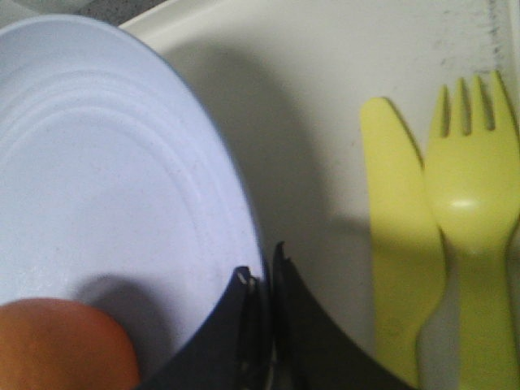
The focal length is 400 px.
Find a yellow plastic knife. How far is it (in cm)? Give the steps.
Location: (402, 244)
Edges: (371, 244), (441, 239)
Size in pixels = √((441 − 371)² + (244 − 239)²) = 70 px
Physical size ≈ 2.1 cm
Distance from the camera = focal length × physical size ÷ size in pixels = 400 × 2.1 ÷ 70 = 12.0 cm
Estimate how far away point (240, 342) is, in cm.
7.5
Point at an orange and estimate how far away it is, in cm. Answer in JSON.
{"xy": [57, 345], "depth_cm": 13.4}
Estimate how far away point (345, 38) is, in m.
0.161
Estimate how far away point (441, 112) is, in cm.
12.7
